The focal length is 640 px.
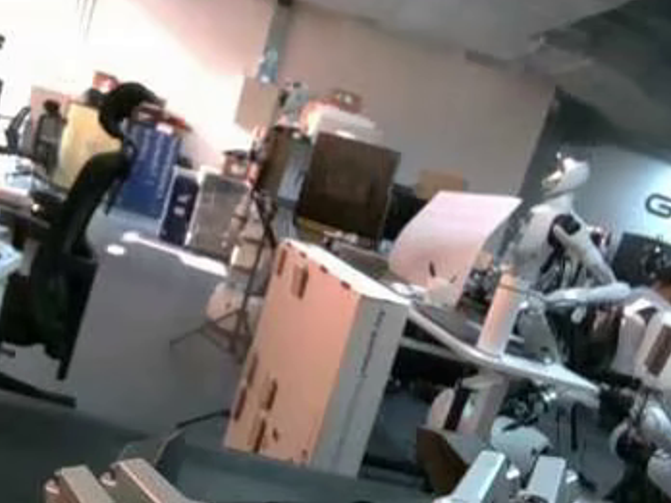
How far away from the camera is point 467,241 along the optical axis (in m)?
2.604

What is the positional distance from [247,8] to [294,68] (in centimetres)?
88.7

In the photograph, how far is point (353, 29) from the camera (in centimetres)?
790.3

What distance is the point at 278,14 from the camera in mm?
7783

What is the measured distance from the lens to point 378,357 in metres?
1.283

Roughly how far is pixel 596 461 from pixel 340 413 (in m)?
3.096

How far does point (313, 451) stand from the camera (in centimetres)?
128.9

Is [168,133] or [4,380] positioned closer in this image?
[4,380]

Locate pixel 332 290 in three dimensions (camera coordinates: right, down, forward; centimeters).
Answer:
(-0.9, 8.5, 138.0)

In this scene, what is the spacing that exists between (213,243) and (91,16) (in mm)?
3323

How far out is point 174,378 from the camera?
2.888 metres

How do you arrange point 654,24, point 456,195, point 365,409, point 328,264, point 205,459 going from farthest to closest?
point 654,24
point 456,195
point 328,264
point 365,409
point 205,459

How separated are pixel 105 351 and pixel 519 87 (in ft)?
22.234

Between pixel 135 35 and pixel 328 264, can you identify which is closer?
pixel 328 264

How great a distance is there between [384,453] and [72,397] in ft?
4.394

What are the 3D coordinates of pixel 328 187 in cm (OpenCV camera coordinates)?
(-3.1, -22.8, 233.0)

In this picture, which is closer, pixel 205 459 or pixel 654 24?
pixel 205 459

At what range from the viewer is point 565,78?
25.873 feet

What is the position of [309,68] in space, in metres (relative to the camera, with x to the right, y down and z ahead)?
(-0.341, -2.234, 7.928)

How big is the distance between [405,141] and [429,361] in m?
4.633

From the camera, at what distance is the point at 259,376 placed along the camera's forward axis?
1762 millimetres

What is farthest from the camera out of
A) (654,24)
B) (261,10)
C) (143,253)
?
(261,10)

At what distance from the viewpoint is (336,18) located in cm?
787.8
